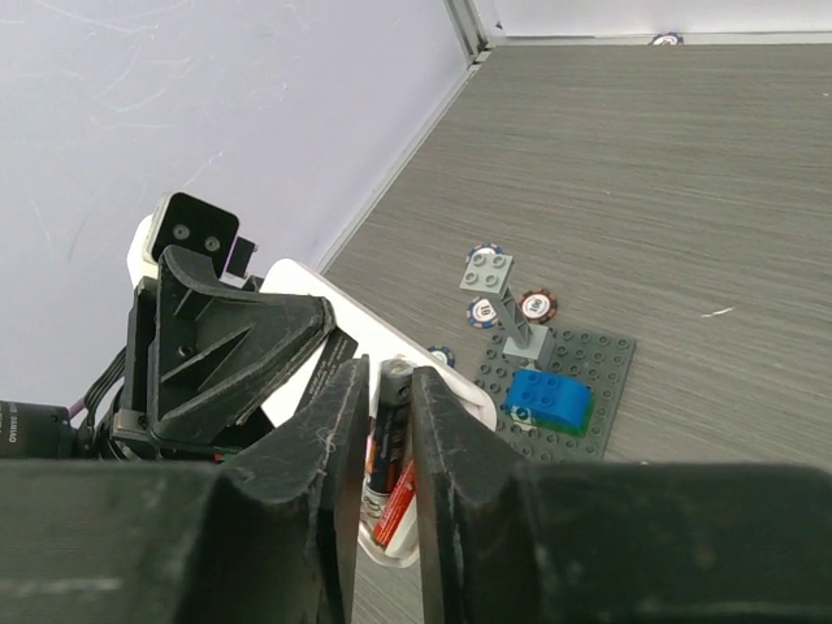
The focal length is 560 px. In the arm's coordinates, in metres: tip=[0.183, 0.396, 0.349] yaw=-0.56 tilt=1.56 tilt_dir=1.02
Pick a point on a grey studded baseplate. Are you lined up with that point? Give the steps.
Grey studded baseplate: at (593, 354)
Going straight down, the gripper lands at: (618, 608)
Offset right in the picture ≈ 0.026 m (measured parallel to the ground, though from here the point appears left of the landing spot)
Offset up in the picture ≈ 0.190 m
Picture right, in the arm's axes = (cos(yaw), sin(yaw)) = (cos(-0.56), sin(-0.56)) = (0.847, -0.531)
Picture up, in the arm's axes = (-sin(yaw), cos(yaw)) = (0.531, 0.847)
Move = offset right × picture right + offset up × picture up = 0.026 × (0.847, -0.531) + 0.190 × (0.531, 0.847) = (0.123, 0.147) m
Goal = tip + move = (0.183, 0.396) + (0.123, 0.147) = (0.306, 0.543) m
Length of the move = √(0.123² + 0.147²) = 0.192 m
Lined up (within 0.02 m)? 0.192 ≥ 0.02, so no
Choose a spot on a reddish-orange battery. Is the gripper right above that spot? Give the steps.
Reddish-orange battery: at (402, 497)
Going straight down, the gripper lands at: (618, 608)
Offset right in the picture ≈ -0.004 m
Offset up in the picture ≈ -0.026 m (measured parallel to the ground, though from here the point appears above the landing spot)
Picture right, in the arm's axes = (cos(yaw), sin(yaw)) = (cos(-0.56), sin(-0.56)) = (0.847, -0.531)
Picture up, in the arm's axes = (-sin(yaw), cos(yaw)) = (0.531, 0.847)
Move = offset right × picture right + offset up × picture up = -0.004 × (0.847, -0.531) + (-0.026) × (0.531, 0.847) = (-0.017, -0.020) m
Goal = tip + move = (0.183, 0.396) + (-0.017, -0.020) = (0.166, 0.376) m
Length of the move = √((-0.017)² + (-0.020)²) = 0.026 m
Lined up (within 0.02 m)? 0.026 ≥ 0.02, so no
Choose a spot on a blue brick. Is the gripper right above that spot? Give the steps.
Blue brick: at (551, 395)
Going straight down, the gripper lands at: (618, 608)
Offset right in the picture ≈ -0.008 m
Offset up in the picture ≈ 0.140 m
Picture right, in the arm's axes = (cos(yaw), sin(yaw)) = (cos(-0.56), sin(-0.56)) = (0.847, -0.531)
Picture up, in the arm's axes = (-sin(yaw), cos(yaw)) = (0.531, 0.847)
Move = offset right × picture right + offset up × picture up = -0.008 × (0.847, -0.531) + 0.140 × (0.531, 0.847) = (0.068, 0.123) m
Goal = tip + move = (0.183, 0.396) + (0.068, 0.123) = (0.251, 0.519) m
Length of the move = √(0.068² + 0.123²) = 0.141 m
Lined up (within 0.02 m)? 0.141 ≥ 0.02, so no
